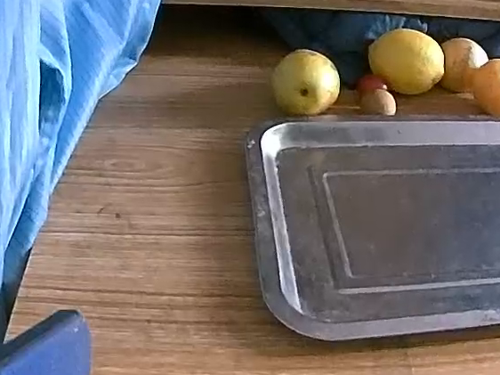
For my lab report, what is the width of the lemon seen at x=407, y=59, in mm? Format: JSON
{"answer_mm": 60}
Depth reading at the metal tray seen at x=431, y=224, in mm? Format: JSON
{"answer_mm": 424}
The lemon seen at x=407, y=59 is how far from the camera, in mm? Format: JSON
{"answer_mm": 529}
